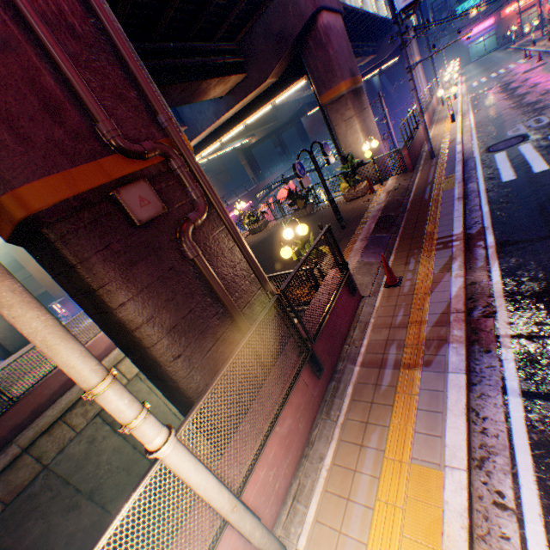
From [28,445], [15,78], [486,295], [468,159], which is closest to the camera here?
[15,78]

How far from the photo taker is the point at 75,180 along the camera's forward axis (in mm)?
3754

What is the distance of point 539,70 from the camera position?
1986cm

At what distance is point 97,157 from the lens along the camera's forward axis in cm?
402

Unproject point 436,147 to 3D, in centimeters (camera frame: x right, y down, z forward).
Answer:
(890, -702, 1512)

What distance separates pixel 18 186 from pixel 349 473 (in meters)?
5.60

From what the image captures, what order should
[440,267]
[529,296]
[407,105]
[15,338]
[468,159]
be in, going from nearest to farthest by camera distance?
[529,296], [440,267], [468,159], [15,338], [407,105]

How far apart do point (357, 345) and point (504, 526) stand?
10.1 ft

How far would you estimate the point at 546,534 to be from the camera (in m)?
2.66

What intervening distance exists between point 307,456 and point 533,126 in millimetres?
15424

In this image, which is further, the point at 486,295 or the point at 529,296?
the point at 486,295

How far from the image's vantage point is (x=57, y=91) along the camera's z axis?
3.75 meters

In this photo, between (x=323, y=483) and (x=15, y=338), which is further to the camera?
(x=15, y=338)

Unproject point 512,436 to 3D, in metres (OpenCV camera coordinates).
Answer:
(2.93, 2.00, 3.39)

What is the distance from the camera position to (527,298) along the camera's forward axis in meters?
4.89

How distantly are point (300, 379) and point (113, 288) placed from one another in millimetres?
3193

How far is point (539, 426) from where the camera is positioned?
335 centimetres

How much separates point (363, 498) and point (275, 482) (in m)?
1.14

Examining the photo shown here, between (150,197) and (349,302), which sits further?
(349,302)

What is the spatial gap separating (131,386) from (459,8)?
78.9m

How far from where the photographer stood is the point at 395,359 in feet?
16.1

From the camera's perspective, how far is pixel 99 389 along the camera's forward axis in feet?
6.98

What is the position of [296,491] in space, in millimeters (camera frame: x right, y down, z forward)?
(304, 3014, 3820)
